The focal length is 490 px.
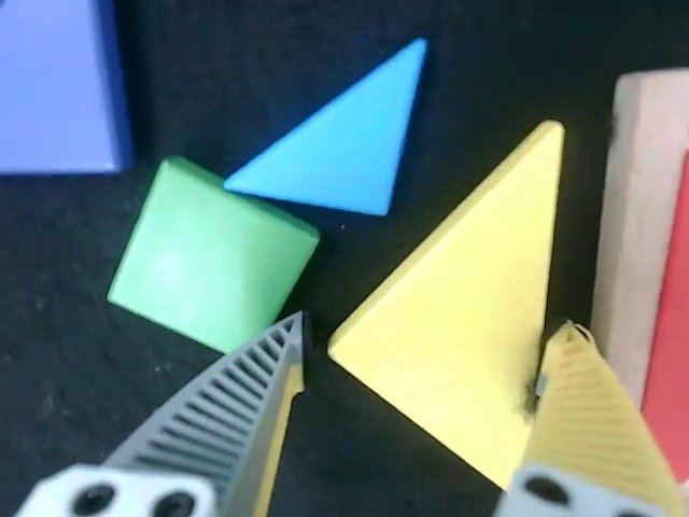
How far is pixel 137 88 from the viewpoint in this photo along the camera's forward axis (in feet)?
0.32

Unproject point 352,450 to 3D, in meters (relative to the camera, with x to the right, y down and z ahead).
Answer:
(0.005, 0.052, 0.129)

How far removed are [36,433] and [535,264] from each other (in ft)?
0.43

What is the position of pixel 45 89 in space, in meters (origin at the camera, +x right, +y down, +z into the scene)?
(-0.054, -0.030, 0.092)

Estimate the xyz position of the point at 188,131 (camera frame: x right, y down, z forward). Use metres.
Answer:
(-0.030, -0.025, 0.101)

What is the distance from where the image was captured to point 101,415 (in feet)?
0.42

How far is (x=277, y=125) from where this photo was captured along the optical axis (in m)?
0.10

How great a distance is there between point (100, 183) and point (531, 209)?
90 mm

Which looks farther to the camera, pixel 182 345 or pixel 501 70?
pixel 182 345

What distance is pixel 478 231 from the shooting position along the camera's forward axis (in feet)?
0.33

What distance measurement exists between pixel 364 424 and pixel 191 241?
0.07 metres

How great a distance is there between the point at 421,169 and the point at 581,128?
33mm

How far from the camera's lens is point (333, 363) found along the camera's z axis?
120mm

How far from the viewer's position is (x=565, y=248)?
0.360ft

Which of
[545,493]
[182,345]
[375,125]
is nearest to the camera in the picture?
[545,493]

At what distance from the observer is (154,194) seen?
3.86 inches

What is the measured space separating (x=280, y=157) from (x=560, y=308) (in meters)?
0.07

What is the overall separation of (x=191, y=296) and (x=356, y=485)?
2.79 inches

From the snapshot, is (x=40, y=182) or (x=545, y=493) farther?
(x=40, y=182)

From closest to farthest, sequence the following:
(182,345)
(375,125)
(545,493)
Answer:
(545,493)
(375,125)
(182,345)

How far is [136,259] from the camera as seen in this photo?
103 mm

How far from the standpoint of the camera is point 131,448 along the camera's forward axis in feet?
0.27

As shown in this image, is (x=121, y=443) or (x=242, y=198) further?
(x=121, y=443)
